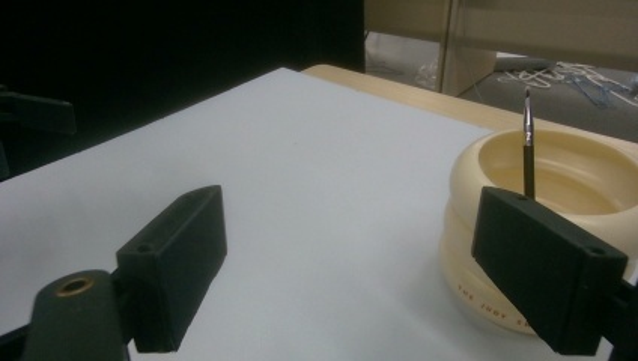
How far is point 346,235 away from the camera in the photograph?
11.46 inches

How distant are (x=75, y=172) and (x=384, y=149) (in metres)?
0.394

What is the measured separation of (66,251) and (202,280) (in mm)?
319

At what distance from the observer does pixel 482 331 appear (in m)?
0.214

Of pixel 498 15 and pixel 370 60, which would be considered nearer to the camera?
pixel 498 15

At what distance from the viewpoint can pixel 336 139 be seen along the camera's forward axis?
417 millimetres

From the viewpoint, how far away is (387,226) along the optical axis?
11.57 inches

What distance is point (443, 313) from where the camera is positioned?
0.741 feet

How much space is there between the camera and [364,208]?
0.315m

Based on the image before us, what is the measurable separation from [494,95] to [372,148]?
1832 mm

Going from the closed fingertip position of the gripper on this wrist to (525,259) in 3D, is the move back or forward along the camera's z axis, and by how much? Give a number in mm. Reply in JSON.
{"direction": "back", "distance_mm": 34}

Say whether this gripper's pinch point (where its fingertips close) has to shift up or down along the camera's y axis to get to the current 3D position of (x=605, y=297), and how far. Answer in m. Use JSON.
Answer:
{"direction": "down", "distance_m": 0.017}

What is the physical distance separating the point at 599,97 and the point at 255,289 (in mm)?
2229

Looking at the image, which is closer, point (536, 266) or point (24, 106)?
point (536, 266)

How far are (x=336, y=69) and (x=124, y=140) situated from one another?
1.327ft

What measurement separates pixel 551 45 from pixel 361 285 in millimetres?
1612

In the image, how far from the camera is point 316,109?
49.0 centimetres

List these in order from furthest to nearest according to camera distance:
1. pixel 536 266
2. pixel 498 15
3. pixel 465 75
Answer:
pixel 465 75 → pixel 498 15 → pixel 536 266

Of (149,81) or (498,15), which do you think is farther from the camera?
(498,15)

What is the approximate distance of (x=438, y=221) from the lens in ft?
0.956

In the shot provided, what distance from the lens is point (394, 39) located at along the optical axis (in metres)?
2.619

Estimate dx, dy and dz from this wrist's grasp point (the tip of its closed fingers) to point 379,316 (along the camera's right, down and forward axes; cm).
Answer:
(3.5, 9.0, 11.7)

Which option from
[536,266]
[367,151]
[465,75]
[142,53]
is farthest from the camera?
[465,75]

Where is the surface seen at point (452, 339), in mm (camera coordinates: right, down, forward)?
(87, 104, 212)

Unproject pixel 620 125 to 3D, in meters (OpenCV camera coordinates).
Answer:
(1.431, -0.258, 1.538)

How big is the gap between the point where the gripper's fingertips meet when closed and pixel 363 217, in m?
0.199

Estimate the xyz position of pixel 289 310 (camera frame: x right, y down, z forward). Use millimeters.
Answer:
(-21, 96, 241)
